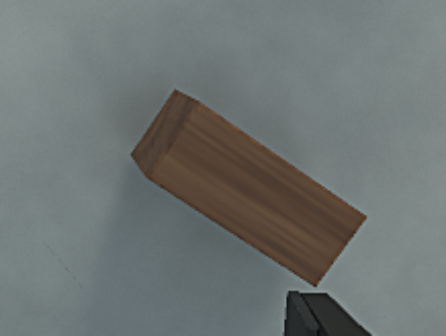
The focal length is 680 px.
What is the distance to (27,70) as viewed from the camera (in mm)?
289

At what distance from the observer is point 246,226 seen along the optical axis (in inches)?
10.90

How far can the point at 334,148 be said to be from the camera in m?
0.333

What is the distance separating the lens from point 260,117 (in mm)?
321

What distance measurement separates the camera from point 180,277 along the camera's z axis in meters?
0.327

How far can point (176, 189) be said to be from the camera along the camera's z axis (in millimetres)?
266

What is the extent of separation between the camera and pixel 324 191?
0.282 metres
